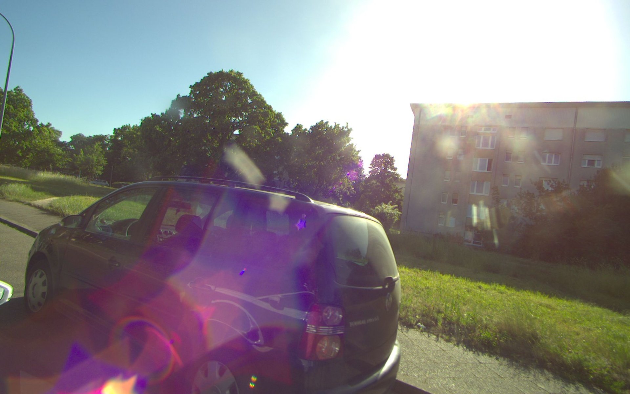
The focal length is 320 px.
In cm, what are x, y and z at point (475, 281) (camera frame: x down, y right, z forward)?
(196, 426, 869)

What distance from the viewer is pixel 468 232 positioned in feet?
126

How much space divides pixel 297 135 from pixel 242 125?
749cm

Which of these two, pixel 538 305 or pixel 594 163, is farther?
pixel 594 163

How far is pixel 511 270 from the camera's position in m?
11.2

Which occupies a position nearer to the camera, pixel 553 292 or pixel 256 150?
pixel 553 292

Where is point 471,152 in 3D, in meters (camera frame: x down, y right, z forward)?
(-6.10, 18.50, 38.78)

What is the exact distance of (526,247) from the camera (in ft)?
82.1

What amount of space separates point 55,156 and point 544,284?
57391 mm

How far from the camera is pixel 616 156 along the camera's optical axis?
33171mm

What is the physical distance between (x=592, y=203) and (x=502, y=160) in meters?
15.6

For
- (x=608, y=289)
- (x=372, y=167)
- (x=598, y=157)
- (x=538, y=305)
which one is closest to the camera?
(x=538, y=305)

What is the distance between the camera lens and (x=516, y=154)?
36835mm

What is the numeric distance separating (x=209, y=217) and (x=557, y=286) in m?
12.0

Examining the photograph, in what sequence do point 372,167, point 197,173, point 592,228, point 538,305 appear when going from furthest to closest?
point 372,167 > point 197,173 > point 592,228 > point 538,305

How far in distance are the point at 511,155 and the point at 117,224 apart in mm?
45774

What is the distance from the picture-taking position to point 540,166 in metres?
35.8

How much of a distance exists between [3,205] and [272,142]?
28.3 meters

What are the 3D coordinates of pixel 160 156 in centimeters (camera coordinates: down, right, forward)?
(-514, -1688, 3516)

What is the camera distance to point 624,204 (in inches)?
865

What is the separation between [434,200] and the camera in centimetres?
4009

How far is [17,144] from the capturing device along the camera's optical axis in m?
51.3

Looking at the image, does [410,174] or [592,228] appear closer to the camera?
[592,228]
